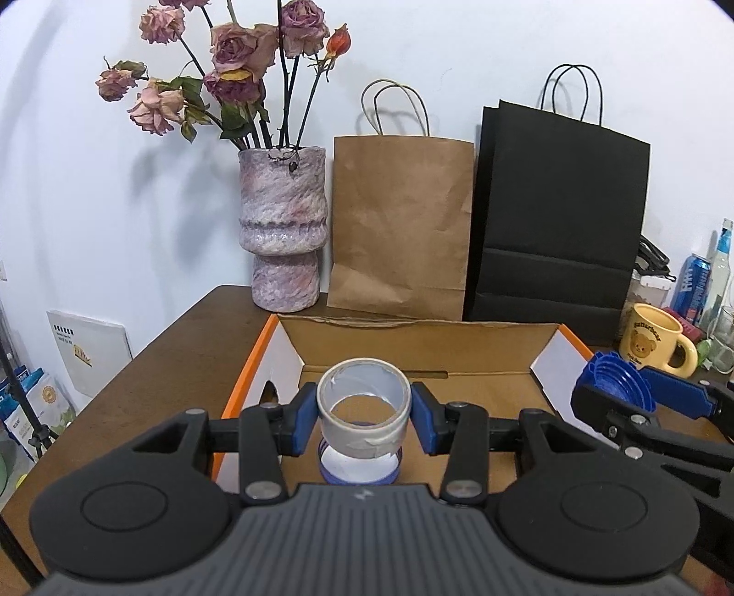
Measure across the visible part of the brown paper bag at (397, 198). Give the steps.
Actual size ~ 20.8 cm
Endpoints: (332, 194), (471, 203)
Size in the image = sqrt((471 - 332)**2 + (203 - 194)**2) = 139 px
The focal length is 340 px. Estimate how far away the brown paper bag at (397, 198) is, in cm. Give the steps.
Depth = focal length * actual size / size in the image = 340 * 20.8 / 139 = 50.9 cm
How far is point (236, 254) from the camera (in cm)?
60.8
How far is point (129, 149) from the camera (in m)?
0.54
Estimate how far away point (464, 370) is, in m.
0.39
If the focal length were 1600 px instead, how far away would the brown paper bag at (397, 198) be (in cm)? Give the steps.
Depth = focal length * actual size / size in the image = 1600 * 20.8 / 139 = 239.4 cm
